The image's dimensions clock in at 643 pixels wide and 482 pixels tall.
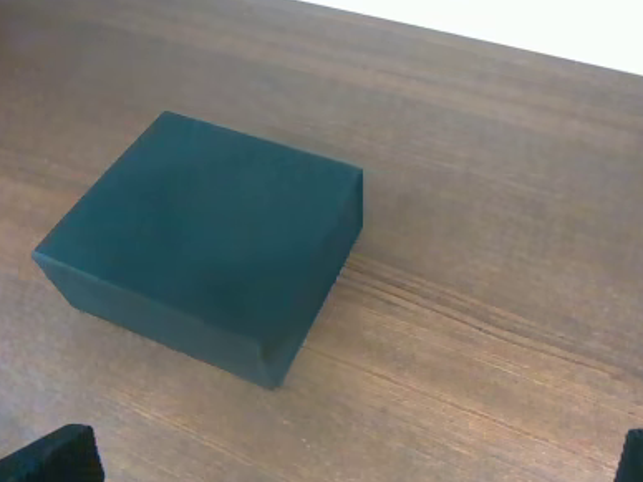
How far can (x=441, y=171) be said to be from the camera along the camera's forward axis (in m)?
0.568

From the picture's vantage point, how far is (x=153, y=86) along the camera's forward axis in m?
0.681

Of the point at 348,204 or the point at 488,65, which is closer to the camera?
the point at 348,204

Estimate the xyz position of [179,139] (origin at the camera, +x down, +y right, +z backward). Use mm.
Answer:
(-90, -126, -494)

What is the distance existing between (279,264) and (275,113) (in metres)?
0.286

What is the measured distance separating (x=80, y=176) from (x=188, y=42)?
0.828ft

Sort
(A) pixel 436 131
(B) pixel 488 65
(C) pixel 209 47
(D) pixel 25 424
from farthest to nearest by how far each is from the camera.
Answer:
(C) pixel 209 47 > (B) pixel 488 65 > (A) pixel 436 131 > (D) pixel 25 424

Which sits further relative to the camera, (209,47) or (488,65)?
(209,47)

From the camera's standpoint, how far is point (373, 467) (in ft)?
1.289

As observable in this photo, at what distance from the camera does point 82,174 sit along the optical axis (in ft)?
1.956

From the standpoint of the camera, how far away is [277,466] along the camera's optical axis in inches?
15.72

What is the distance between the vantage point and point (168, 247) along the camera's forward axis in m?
0.421

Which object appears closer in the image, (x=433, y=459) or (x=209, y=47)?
(x=433, y=459)

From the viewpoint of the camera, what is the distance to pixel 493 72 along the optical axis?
2.176ft

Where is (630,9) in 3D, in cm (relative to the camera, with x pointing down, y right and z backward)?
(-26.9, 35.8, -60.2)

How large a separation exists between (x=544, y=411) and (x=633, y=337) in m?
0.110

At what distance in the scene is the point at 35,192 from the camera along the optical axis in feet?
1.920

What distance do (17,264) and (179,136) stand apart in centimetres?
20.2

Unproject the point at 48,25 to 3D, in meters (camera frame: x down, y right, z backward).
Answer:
(-0.298, -0.376, -0.777)

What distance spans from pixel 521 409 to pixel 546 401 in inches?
0.88

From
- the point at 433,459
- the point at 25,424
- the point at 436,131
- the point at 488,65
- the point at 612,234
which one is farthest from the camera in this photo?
the point at 488,65

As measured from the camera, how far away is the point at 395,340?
454mm

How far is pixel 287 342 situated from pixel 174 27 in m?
0.533
